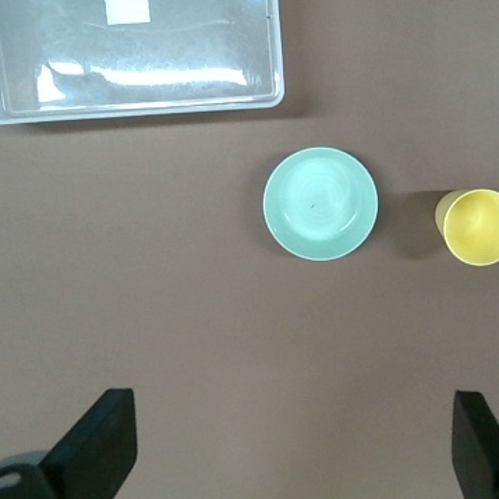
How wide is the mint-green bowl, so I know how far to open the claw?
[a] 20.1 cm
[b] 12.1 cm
[b]
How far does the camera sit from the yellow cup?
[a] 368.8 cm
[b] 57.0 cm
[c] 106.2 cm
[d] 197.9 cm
[b]
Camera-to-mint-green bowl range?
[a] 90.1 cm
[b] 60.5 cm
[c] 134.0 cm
[b]
